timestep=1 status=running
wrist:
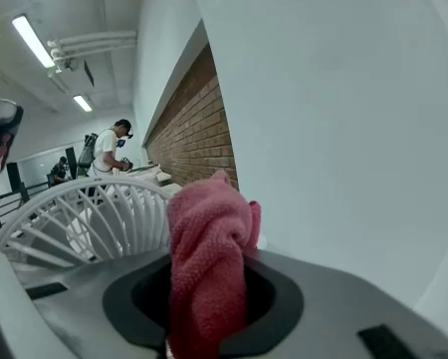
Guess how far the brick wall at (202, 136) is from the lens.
90.8 cm.
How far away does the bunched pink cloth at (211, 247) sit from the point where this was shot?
7.2 cm.
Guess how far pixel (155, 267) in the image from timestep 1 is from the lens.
6.8 cm.
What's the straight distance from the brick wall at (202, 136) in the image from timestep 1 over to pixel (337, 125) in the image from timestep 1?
82.1 cm.
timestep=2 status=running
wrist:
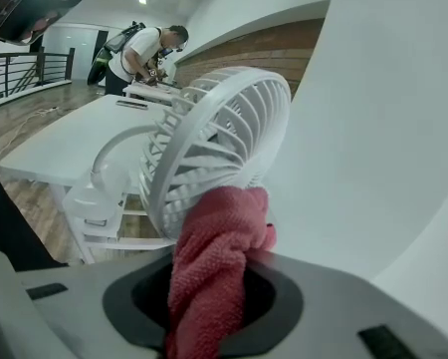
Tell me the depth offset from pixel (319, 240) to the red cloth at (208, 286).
-21.7 cm.
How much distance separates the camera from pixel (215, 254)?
7.2 cm.
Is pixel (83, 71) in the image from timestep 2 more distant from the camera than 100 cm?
Yep.
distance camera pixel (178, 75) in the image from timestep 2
315.1 cm.
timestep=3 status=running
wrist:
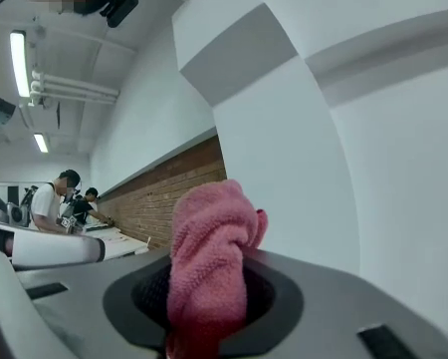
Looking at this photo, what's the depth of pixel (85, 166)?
328.0 cm.
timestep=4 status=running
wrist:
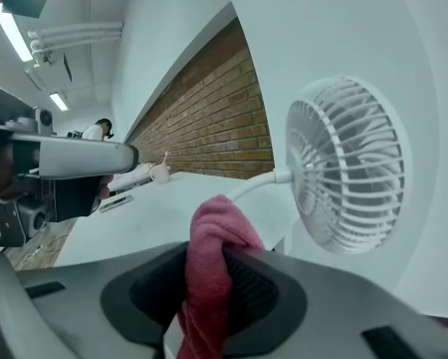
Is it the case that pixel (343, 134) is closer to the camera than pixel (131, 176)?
Yep.
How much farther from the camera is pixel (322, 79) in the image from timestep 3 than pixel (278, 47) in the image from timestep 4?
19.2 cm.
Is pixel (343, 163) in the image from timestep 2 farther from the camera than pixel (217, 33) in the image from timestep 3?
Nope.
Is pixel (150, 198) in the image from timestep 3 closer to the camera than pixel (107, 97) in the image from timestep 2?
Nope.
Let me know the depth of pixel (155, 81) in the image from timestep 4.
95.0 cm.
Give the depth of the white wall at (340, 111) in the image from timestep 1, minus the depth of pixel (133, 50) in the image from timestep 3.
-113.4 cm.
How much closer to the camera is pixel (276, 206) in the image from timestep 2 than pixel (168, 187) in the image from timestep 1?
46.0 cm.
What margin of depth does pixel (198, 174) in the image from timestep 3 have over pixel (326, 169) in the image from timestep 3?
57.0 cm.
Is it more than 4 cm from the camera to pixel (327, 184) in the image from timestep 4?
Yep.
